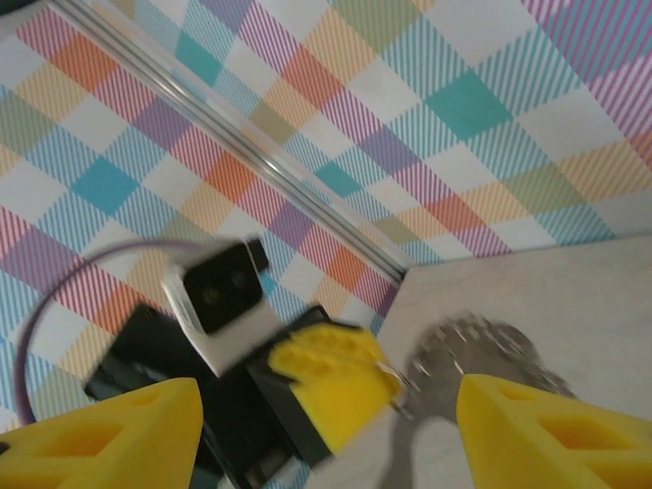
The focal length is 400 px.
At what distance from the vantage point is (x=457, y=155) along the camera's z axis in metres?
0.62

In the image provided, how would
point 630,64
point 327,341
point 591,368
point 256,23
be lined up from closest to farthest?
point 327,341 → point 630,64 → point 591,368 → point 256,23

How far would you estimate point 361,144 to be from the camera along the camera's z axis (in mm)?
709

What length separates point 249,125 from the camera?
837mm

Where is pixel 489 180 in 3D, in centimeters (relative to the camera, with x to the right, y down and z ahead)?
(26.5, -10.2, 62.8)

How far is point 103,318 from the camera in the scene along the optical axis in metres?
0.73

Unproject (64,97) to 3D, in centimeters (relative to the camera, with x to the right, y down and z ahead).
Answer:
(-48.5, -28.1, 75.0)

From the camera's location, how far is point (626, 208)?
54.1 cm

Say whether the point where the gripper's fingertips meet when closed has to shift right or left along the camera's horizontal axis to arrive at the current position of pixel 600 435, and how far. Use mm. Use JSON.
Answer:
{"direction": "right", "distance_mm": 46}

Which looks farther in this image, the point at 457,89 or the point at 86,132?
the point at 86,132

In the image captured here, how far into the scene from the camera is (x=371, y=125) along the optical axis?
0.66m

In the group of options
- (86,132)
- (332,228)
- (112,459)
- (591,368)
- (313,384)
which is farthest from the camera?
(332,228)

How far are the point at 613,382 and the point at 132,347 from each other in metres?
0.52

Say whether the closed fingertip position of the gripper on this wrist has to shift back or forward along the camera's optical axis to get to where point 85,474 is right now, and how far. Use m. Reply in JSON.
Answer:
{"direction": "back", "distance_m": 0.036}

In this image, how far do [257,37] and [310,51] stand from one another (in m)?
0.10

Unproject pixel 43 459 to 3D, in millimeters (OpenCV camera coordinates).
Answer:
(-42, 32, 60)

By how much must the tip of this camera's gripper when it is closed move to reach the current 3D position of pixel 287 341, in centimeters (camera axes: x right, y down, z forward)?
(-1.9, 1.7, 12.3)

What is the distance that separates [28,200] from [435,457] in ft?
2.64

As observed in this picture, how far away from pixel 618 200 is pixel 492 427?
599mm

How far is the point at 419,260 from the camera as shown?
3.126ft

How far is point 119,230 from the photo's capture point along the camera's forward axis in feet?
2.50

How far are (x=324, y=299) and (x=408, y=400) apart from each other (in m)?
0.77

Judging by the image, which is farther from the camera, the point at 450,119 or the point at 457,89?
the point at 450,119

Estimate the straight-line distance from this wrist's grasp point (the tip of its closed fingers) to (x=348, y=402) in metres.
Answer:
0.08

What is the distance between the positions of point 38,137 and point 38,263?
23.1 centimetres

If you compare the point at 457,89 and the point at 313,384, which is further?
the point at 457,89

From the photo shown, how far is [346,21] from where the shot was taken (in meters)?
0.52
